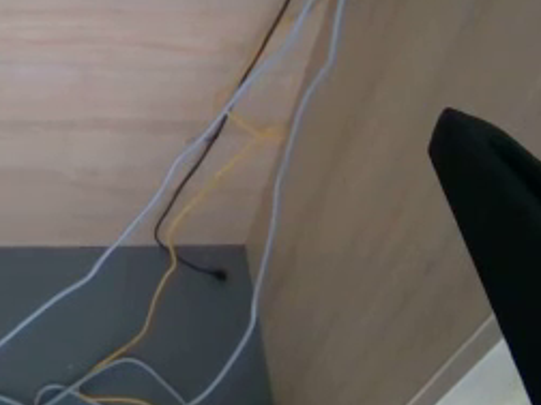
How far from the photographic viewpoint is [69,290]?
45.84 inches

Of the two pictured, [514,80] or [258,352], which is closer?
[514,80]

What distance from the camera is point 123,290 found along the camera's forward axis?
1188 millimetres

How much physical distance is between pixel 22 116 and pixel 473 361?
641mm

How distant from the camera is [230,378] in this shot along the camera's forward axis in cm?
115.9

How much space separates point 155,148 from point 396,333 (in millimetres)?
457

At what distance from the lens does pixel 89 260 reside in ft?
3.947

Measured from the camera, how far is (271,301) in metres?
1.153

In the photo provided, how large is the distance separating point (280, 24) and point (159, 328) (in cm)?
53.3

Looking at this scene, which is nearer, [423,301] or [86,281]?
[423,301]

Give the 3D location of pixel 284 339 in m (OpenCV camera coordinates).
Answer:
(0.017, 0.201, 1.100)

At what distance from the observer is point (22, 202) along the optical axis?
3.627 feet

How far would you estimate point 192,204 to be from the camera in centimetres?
117.2

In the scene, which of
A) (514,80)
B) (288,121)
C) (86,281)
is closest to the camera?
(514,80)

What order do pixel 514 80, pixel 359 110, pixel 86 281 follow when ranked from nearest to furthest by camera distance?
pixel 514 80 < pixel 359 110 < pixel 86 281

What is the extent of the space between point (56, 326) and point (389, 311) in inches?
22.53

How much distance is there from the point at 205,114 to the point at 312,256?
0.798 ft

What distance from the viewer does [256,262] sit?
1225 millimetres

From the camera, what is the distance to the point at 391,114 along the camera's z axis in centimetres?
77.9

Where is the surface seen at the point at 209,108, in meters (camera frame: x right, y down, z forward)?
(-0.085, -0.131, 1.015)

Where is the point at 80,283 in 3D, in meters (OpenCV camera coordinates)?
(-0.312, 0.138, 1.174)

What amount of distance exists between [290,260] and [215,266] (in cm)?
21.8

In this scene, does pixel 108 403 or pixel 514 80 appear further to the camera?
pixel 108 403
